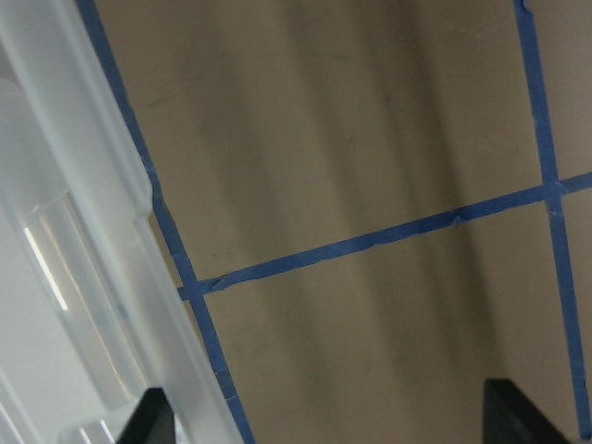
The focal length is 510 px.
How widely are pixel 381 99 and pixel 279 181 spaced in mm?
78

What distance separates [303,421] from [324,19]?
0.271 metres

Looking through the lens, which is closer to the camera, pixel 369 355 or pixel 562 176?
pixel 562 176

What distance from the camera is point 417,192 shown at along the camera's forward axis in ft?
1.046

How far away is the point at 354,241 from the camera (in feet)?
1.074

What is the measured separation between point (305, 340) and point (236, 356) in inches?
1.93

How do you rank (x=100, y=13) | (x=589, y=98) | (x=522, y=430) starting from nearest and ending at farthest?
1. (x=522, y=430)
2. (x=100, y=13)
3. (x=589, y=98)

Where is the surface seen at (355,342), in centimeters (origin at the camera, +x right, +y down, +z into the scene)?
(4.1, 8.2, 34.9)

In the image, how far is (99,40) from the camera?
0.937 feet

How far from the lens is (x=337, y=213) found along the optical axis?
32.1cm

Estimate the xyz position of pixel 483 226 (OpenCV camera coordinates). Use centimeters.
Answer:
(12.0, 0.3, 32.7)

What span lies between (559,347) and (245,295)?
220 millimetres

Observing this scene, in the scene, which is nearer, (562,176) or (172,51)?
(172,51)

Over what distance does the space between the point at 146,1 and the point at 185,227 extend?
134 mm

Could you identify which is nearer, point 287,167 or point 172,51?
point 172,51

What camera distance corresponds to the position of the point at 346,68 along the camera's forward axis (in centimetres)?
29.5

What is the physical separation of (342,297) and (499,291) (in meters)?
0.105

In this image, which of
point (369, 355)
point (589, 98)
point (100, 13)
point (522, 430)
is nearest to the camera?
point (522, 430)

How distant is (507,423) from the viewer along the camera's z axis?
13.0cm

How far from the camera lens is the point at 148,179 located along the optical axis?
0.310 m

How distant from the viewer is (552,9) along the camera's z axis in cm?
28.9

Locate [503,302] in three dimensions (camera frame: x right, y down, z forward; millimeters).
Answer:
(139, 54, 344)

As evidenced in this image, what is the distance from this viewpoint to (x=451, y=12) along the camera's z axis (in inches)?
11.33
